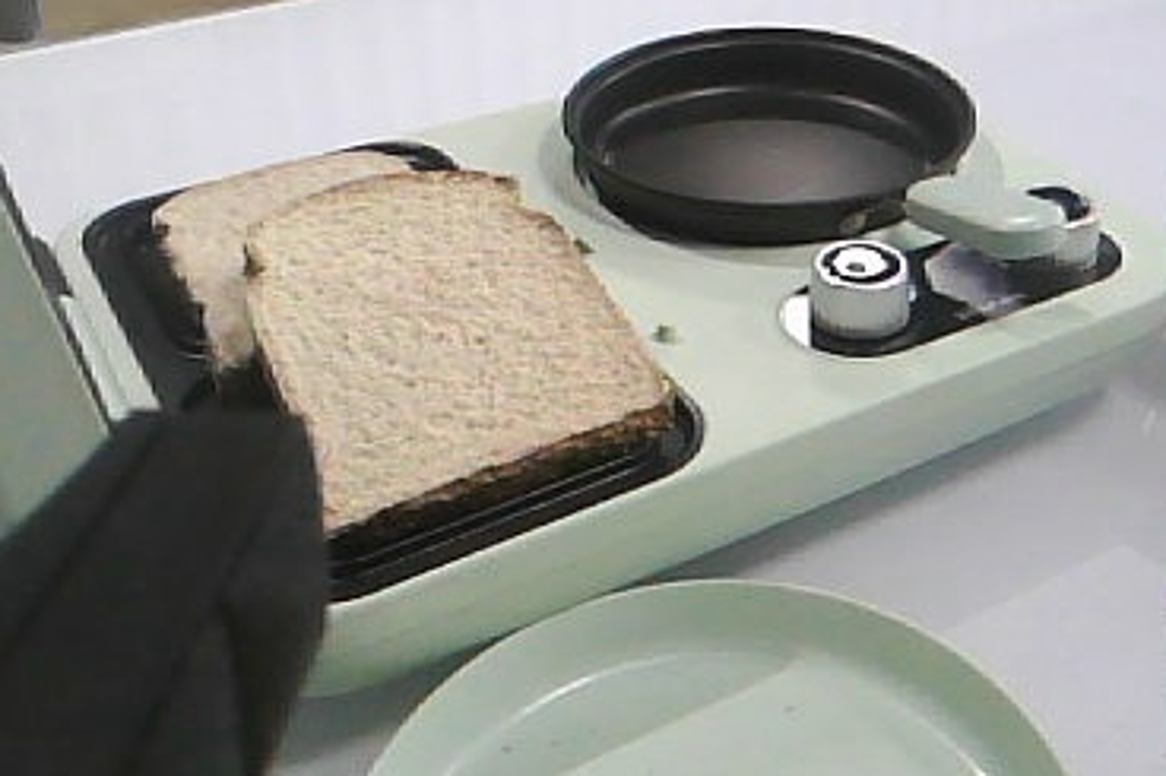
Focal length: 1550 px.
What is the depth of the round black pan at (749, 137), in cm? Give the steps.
Physical span: about 15.9 cm
Edge pixels: (565, 136), (971, 136)
Apparent span = 971 - 565 = 406 px
Depth = focal length * physical span / apparent span = 1550 * 15.9 / 406 = 60.7 cm
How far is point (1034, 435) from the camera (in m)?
0.557
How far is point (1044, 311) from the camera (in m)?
0.520
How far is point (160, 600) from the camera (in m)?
0.085
